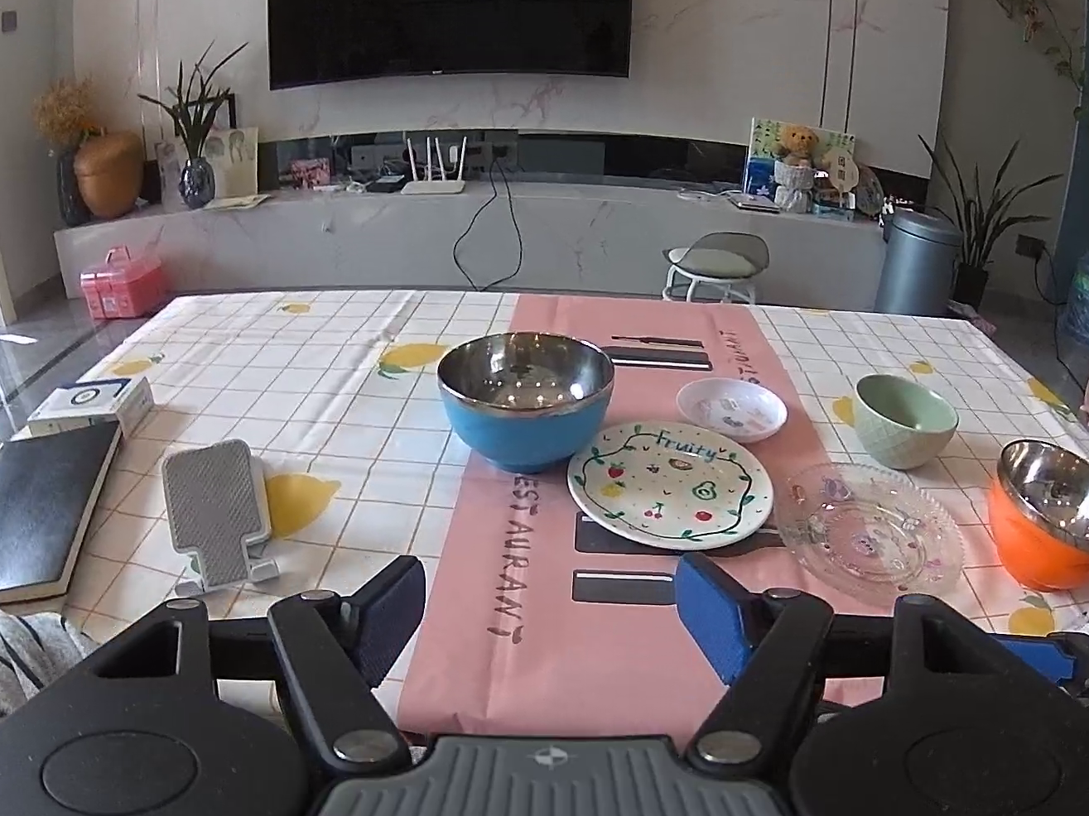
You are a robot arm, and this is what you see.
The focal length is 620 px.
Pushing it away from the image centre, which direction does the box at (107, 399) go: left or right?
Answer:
left
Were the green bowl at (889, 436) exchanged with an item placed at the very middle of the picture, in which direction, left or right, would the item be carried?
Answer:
right
